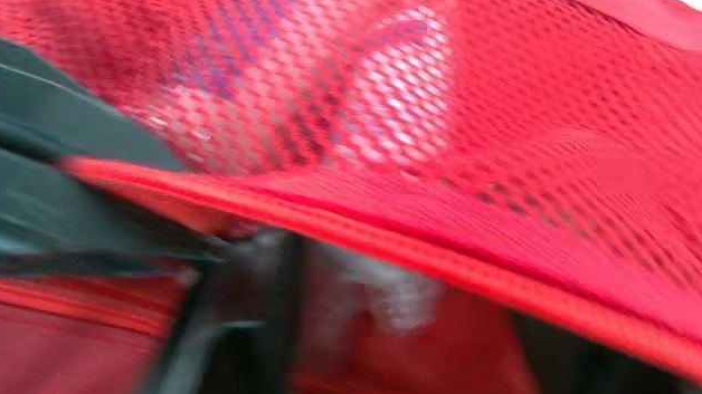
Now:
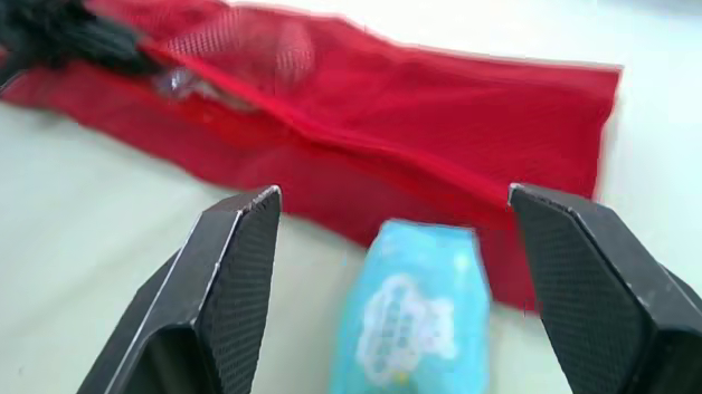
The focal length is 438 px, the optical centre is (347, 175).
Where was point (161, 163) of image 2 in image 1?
out of view
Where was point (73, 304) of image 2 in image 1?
out of view
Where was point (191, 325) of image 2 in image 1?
on the gripper
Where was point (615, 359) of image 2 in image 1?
on the gripper
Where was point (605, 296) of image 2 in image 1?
on the gripper
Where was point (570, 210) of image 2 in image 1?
on the gripper
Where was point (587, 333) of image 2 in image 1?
on the gripper
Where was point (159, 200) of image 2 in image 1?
out of view
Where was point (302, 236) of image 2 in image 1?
out of view
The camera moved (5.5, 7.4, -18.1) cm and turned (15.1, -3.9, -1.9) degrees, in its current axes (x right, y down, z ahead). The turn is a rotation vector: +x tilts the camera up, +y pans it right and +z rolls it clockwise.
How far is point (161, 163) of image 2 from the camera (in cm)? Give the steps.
Match in image 1: out of view, so can't triangulate
Estimated depth ≈ 24.8 cm
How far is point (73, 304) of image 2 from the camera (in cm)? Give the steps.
Match in image 1: out of view, so can't triangulate
Estimated depth ≈ 18.4 cm
